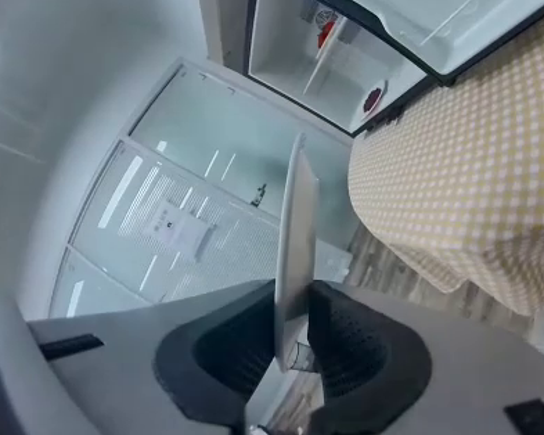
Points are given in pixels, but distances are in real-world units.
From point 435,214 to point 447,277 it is 0.21 metres.
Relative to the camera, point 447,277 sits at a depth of 0.36 metres.
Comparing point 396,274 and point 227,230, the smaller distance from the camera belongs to point 396,274.
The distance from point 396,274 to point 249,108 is 1.85 metres.
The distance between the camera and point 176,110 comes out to 1.75 metres.
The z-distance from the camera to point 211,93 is 1.78 metres.
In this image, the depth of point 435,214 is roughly 0.26 metres.
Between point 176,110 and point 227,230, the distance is 1.23 metres.
